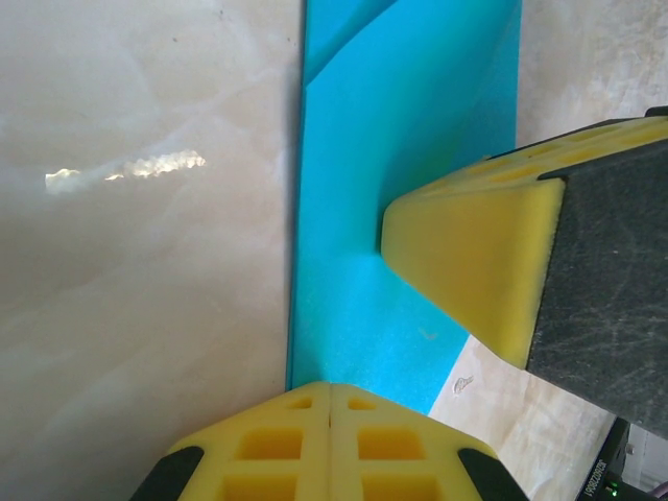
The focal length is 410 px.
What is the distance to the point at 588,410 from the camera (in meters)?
0.30

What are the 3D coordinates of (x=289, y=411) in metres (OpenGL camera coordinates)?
(-0.007, -0.029, -0.075)

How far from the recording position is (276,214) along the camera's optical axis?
0.08m

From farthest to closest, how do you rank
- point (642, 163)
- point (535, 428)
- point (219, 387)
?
point (535, 428) → point (219, 387) → point (642, 163)

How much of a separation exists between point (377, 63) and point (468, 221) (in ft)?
0.13

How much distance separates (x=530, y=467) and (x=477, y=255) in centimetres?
20.8

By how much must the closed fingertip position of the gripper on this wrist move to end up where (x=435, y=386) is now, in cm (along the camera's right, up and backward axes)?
(3.3, -0.8, -3.6)

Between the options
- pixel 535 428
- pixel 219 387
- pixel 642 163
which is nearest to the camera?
pixel 642 163

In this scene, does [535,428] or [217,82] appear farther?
[535,428]

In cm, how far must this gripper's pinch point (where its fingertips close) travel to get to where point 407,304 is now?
3.5

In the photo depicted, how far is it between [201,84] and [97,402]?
5.1 centimetres

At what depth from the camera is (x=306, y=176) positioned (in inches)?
3.17

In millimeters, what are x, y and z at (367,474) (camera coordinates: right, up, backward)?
(6, -31, -57)

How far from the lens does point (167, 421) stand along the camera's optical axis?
0.229 ft

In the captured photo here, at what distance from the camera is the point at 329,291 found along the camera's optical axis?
9.0 centimetres

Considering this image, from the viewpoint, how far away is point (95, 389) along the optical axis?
0.199 feet

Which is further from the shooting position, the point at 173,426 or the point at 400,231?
the point at 400,231

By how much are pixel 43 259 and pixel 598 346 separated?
0.267 ft

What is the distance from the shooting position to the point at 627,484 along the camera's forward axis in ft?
1.06

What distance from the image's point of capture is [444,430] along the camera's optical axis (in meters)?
0.07

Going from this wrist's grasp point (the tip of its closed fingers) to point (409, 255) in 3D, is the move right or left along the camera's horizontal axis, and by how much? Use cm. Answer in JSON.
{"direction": "right", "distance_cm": 1.7}

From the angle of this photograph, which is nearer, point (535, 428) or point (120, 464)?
point (120, 464)

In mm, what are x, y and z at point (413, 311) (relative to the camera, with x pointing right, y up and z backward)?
(24, -16, -115)

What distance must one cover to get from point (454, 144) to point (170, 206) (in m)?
0.08

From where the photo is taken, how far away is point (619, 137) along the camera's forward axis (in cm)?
8.0

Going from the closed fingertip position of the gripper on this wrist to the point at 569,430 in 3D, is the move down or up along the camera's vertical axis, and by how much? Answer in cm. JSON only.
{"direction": "down", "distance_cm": 8.4}
